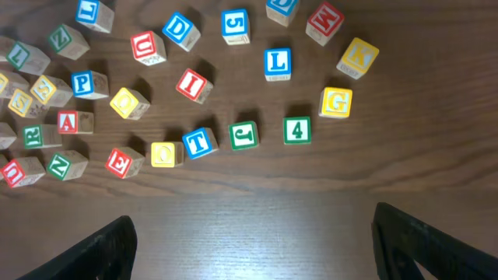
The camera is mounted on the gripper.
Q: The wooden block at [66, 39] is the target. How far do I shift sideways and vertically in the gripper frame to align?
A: The gripper should go 237 mm left and 54 mm up.
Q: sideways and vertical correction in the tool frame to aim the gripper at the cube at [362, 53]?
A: In gripper coordinates, pointing the fingers straight at the cube at [362, 53] calls for a shift of 125 mm right and 42 mm up.
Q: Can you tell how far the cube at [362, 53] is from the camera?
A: I'd say 274 mm.
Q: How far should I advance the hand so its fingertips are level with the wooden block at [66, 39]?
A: Looks like 278 mm.
